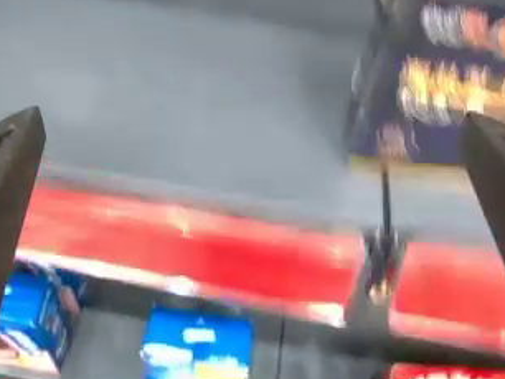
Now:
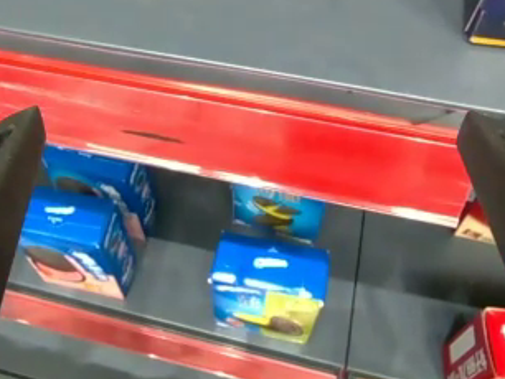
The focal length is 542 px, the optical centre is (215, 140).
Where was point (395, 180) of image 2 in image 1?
[291, 278]
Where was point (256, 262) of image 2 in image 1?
[185, 335]
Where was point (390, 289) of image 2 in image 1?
[311, 352]
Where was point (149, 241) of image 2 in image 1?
[82, 316]
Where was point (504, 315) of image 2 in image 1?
[408, 372]
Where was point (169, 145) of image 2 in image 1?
[101, 250]
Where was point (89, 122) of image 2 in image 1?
[30, 231]
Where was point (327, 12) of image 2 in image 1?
[235, 135]
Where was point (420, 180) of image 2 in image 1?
[310, 278]
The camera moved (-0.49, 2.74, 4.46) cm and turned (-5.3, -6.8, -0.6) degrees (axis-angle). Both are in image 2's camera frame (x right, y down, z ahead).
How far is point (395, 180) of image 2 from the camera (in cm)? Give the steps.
Same point in image 1: (291, 278)
Lens distortion: small
Corrected for the turn = (291, 278) rotated by (5.3, 6.8, 0.6) degrees = (355, 229)
Shift in y = 229 − 180 = 49 px
Pixels from centre = 229 − 140 = 89 px
Depth = (focal length × move down − pixels from centre × move ahead) / shift = (542 × 2.74 − 89 × 4.46) / 49 = (1485.08 − 396.94) / 49 = 1088.14 / 49 = 22.2 cm
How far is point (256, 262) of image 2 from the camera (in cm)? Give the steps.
Same point in image 1: (185, 335)
Lens distortion: small
Corrected for the turn = (185, 335) rotated by (5.3, 6.8, 0.6) degrees = (248, 280)
Shift in y = 280 − 262 = 18 px
Pixels from centre = 280 − 140 = 140 px
Depth = (focal length × move down − pixels from centre × move ahead) / shift = (542 × 2.74 − 140 × 4.46) / 18 = (1485.08 − 624.4) / 18 = 860.68 / 18 = 47.8 cm
